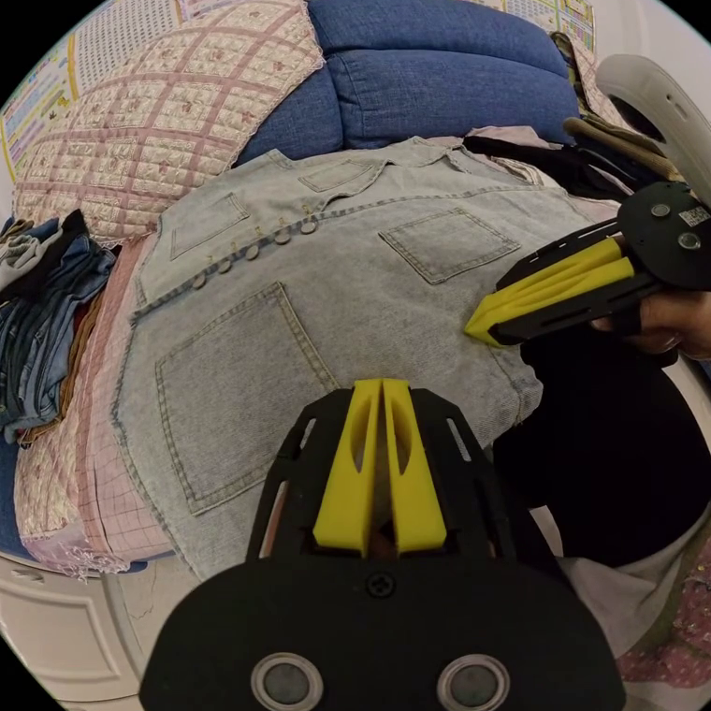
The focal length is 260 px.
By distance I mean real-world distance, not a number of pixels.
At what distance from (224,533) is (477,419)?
1.004 feet

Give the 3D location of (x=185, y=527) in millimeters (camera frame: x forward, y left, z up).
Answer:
(235, 210, -194)

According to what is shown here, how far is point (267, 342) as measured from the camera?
360 mm

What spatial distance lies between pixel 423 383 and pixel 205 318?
1.232 feet

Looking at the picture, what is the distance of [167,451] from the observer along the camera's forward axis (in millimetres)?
293

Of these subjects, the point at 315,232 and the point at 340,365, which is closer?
the point at 340,365

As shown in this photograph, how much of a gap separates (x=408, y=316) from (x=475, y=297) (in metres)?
0.107

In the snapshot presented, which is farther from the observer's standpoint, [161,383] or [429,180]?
[429,180]

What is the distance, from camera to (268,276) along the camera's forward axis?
44.2 cm

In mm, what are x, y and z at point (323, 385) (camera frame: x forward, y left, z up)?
(312, 39, -35)

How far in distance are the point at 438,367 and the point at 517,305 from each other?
12.2 centimetres

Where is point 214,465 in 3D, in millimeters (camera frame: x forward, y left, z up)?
(275, 173, -126)

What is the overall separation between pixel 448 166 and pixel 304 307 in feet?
2.313

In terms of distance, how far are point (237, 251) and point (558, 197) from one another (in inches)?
30.80

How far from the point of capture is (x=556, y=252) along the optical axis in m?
0.249

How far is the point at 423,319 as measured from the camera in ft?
1.131

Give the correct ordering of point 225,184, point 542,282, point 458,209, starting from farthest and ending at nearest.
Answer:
point 225,184 → point 458,209 → point 542,282

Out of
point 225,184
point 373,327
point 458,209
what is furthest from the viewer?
point 225,184

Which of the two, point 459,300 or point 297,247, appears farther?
point 297,247

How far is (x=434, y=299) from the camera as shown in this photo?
361 mm

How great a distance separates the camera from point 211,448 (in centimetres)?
28.7

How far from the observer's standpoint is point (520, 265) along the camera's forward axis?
289 mm

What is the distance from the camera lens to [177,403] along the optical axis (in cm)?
33.0
